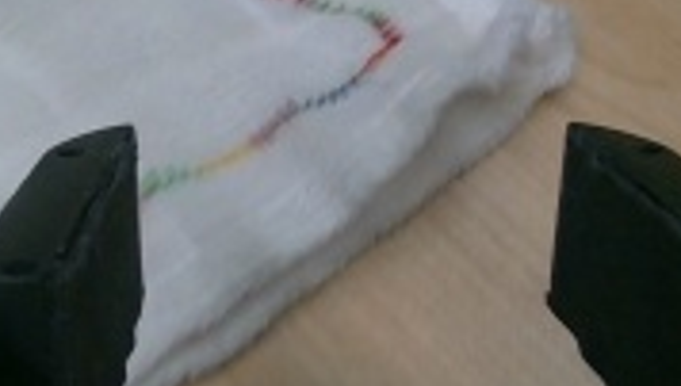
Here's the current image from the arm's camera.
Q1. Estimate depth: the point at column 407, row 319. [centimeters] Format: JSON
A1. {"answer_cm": 16.0}

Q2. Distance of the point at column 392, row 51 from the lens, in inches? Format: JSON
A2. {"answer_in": 6.7}

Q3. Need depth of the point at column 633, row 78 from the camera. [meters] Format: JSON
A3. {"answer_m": 0.188}

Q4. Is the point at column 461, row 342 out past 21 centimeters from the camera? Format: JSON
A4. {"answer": false}

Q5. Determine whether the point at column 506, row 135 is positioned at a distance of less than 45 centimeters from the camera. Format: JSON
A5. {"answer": true}

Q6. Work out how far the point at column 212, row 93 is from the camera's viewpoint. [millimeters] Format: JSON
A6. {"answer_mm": 162}

